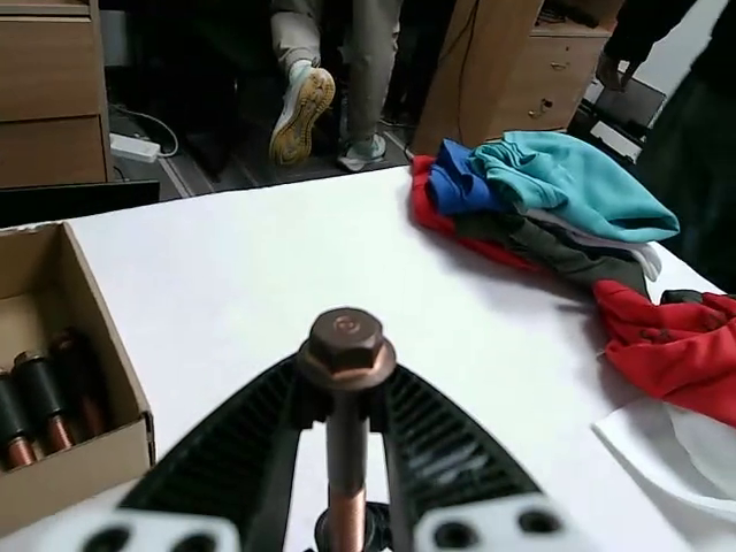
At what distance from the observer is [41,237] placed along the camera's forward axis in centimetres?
30.1

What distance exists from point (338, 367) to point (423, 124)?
1.793m

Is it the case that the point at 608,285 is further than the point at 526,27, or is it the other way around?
the point at 526,27

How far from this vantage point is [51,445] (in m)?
0.252

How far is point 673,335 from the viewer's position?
0.355m

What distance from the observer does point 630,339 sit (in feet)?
1.232

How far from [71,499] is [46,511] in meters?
0.012

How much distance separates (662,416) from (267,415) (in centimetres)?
35.7

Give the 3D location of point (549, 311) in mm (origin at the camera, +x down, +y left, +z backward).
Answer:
(32, -149, -412)

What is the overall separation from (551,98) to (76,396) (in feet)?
5.526

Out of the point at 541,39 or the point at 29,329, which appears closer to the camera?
the point at 29,329

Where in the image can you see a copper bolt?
[345, 344]

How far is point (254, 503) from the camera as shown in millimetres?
78

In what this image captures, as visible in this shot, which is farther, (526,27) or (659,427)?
(526,27)

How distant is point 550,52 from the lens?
1.486m

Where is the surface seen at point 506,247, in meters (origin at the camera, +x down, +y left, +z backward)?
(-0.018, -0.120, -0.426)

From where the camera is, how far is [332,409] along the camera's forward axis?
111 millimetres

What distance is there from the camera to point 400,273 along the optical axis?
39.8 cm
